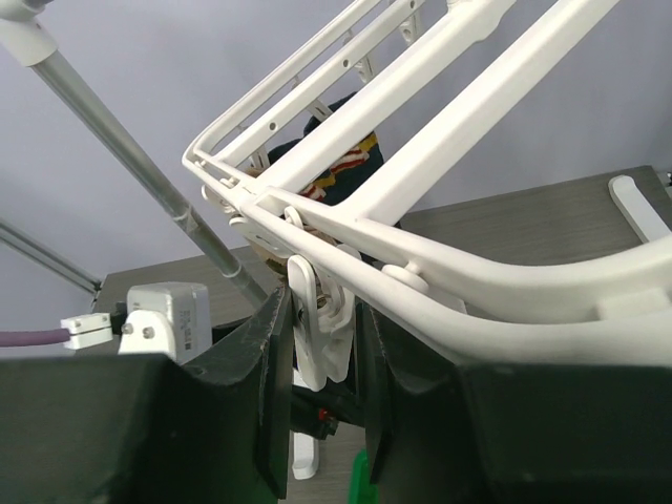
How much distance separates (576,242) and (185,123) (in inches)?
23.82

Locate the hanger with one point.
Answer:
[494,275]

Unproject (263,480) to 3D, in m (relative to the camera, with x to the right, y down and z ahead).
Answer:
(-0.015, 0.045, 0.080)

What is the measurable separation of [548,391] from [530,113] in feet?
2.046

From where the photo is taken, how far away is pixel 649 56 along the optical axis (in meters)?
0.494

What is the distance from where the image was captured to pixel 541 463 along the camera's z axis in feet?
0.096

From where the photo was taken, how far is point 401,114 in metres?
0.577

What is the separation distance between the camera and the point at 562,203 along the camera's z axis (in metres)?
0.647

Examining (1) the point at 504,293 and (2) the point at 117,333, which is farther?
(2) the point at 117,333

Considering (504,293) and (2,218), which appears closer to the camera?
(504,293)

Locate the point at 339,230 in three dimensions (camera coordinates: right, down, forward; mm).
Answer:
(1, -7, 141)

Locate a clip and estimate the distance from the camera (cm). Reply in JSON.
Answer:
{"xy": [315, 352], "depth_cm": 14.8}

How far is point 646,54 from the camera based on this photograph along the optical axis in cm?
49.1

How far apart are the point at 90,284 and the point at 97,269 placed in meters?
0.056

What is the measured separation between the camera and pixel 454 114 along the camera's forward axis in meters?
0.159

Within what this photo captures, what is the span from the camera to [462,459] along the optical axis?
0.130ft

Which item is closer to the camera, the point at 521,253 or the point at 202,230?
the point at 202,230

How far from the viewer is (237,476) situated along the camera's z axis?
6.7cm

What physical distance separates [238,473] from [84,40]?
61.4 cm
